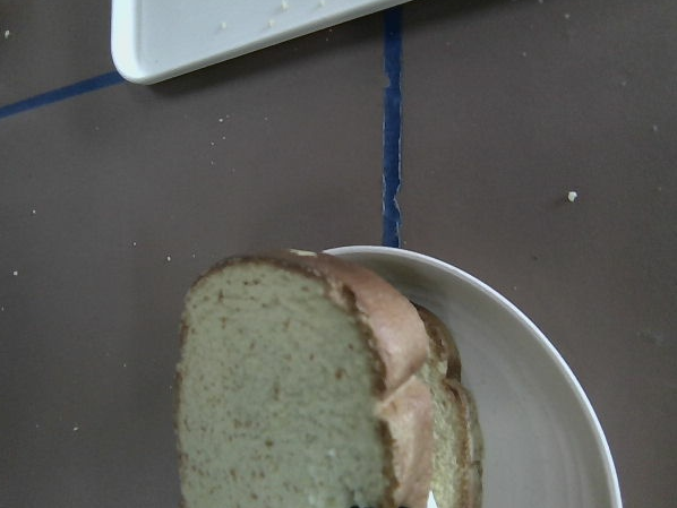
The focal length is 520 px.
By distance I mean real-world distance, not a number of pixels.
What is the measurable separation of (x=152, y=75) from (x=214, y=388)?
253 mm

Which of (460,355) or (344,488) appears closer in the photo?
(344,488)

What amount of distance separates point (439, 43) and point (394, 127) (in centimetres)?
4.3

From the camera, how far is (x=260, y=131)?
11.78 inches

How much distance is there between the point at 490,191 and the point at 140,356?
0.798 ft

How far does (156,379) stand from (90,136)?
0.600 ft

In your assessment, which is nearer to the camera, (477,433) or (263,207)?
(477,433)

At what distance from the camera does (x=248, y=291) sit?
0.139 m

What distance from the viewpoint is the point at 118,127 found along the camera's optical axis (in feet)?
1.189

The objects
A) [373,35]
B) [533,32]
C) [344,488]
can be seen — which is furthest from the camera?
[373,35]

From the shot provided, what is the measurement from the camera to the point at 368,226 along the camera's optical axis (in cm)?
26.1

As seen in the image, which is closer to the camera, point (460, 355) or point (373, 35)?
point (460, 355)

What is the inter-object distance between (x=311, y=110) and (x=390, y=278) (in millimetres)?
108

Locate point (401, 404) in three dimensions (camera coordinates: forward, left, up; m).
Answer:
(0.128, -0.015, -0.037)

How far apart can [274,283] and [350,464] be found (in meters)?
0.049

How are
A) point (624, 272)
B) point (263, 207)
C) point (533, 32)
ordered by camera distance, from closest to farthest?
point (624, 272), point (533, 32), point (263, 207)

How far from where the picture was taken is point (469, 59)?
24.0 cm

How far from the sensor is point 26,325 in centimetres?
40.7

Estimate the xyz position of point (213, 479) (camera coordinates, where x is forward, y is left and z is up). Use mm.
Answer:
(150, 36, -65)

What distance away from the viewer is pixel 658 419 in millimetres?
197

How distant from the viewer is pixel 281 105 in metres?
0.293

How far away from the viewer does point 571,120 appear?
218 millimetres

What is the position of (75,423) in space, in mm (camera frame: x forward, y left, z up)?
(371, 187, -121)
